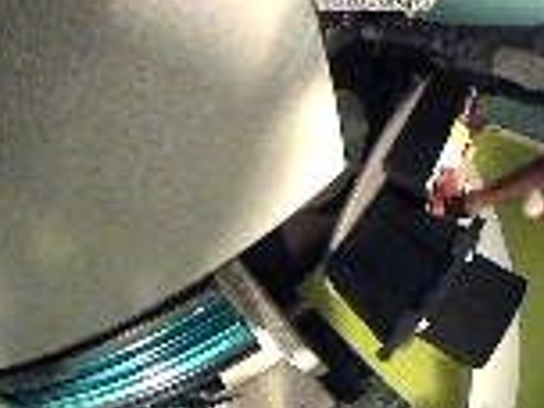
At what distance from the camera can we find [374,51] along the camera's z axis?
1.29 meters

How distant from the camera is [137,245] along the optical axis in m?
0.08

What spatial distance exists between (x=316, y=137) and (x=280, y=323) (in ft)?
4.14

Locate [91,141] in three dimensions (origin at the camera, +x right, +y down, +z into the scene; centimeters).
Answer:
(-4.2, -1.2, 5.2)

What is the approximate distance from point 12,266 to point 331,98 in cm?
11.9

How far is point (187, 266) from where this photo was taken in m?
0.10

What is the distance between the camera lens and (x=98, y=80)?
0.150 feet

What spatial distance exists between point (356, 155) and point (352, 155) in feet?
0.08

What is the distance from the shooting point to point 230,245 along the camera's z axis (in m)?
0.10

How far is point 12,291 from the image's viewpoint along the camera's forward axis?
62 millimetres

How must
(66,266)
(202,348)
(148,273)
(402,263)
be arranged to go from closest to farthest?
(66,266), (148,273), (202,348), (402,263)

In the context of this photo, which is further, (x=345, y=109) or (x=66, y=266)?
(x=345, y=109)

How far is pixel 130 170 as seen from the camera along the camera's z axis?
0.06 meters

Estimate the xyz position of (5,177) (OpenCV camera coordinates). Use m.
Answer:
(-0.062, -0.001, 0.044)

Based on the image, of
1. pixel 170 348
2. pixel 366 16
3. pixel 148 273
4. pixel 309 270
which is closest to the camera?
pixel 148 273

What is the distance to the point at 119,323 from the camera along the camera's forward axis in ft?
0.32

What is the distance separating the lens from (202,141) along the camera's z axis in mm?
71

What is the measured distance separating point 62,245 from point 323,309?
80.84 inches

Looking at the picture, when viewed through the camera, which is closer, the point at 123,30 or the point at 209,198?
the point at 123,30

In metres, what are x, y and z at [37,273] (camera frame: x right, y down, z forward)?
(-0.067, 0.028, 0.064)

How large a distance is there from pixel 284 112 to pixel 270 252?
4.998ft

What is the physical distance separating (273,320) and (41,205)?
126.9cm

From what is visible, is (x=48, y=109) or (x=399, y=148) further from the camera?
(x=399, y=148)
